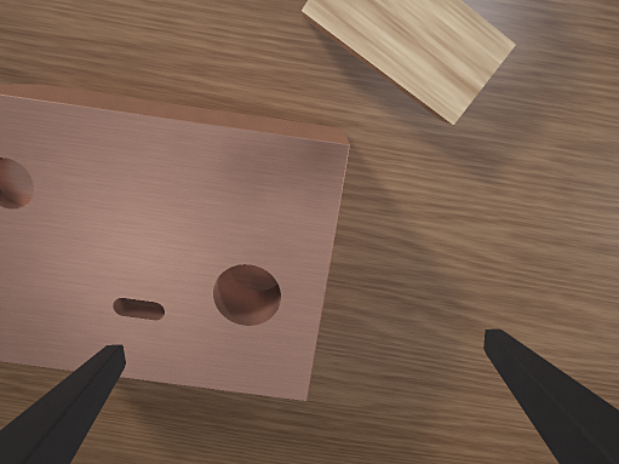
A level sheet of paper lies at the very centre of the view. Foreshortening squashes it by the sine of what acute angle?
Roughly 71 deg.
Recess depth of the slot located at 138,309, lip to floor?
Roughly 0.014 metres.
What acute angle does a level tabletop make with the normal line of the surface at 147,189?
Roughly 90 deg.
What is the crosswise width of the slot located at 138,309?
Roughly 0.012 metres.
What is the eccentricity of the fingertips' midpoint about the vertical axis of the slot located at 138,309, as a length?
Roughly 0.107 metres.
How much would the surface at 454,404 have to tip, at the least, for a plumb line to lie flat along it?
Roughly 90 deg.
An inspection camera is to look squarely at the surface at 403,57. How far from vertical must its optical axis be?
Roughly 0 deg.
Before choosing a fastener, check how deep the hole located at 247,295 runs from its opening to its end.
Roughly 0.045 metres.
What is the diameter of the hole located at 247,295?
Roughly 0.038 metres.
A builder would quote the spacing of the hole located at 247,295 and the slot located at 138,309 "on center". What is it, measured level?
Roughly 0.062 metres.
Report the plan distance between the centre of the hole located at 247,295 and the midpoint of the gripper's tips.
Roughly 0.051 metres.
